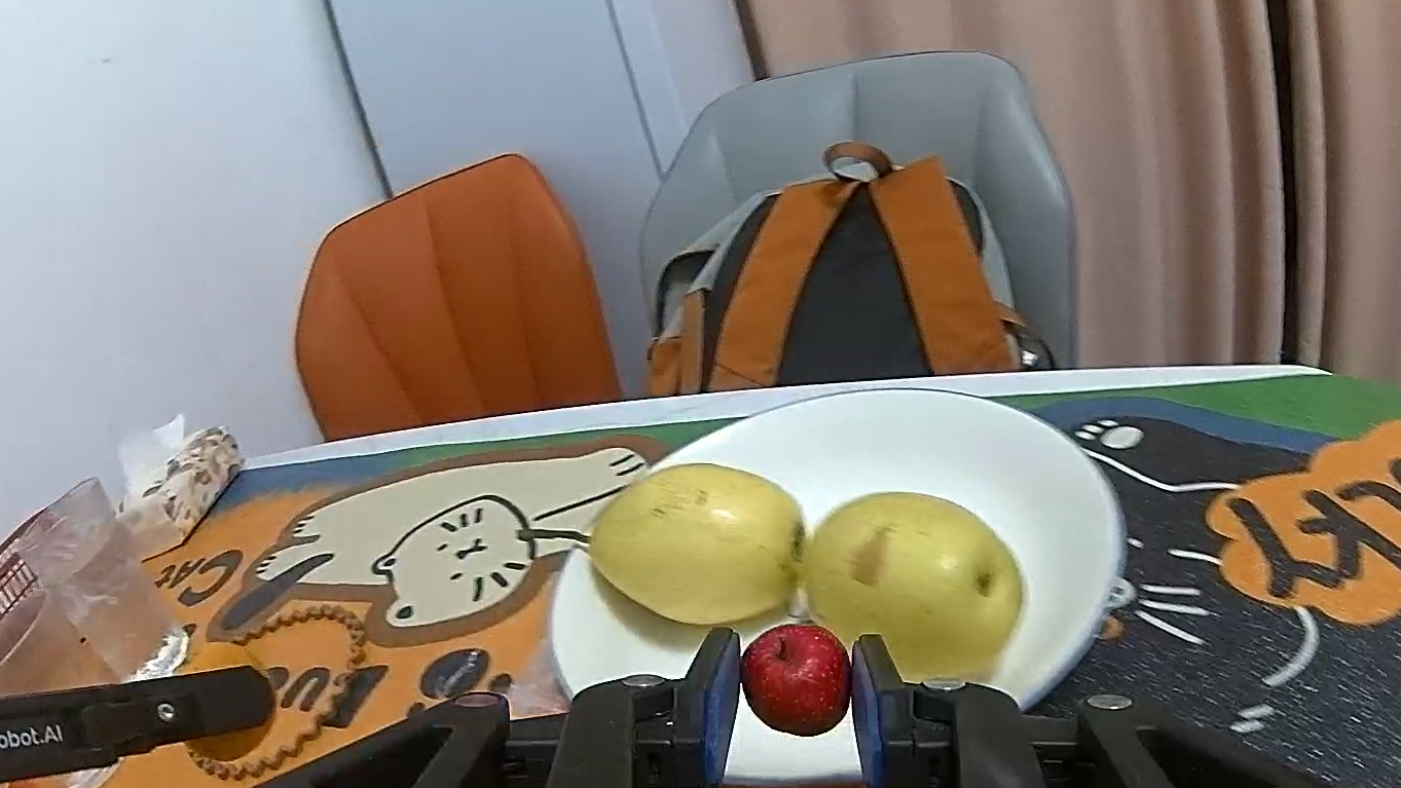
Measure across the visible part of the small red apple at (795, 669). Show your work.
True size: about 1.9 cm
Opposite edges: (795, 624), (795, 734)
Apparent size = 734 - 624 = 110 px
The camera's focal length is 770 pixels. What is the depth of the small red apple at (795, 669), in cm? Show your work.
Distance = focal length * true size / apparent size = 770 * 1.9 / 110 = 13.3 cm
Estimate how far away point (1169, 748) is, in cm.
8.0
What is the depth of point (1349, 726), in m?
0.19
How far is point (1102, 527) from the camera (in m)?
0.24
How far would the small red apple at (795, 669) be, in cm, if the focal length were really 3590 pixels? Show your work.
Distance = focal length * true size / apparent size = 3590 * 1.9 / 110 = 62.0 cm
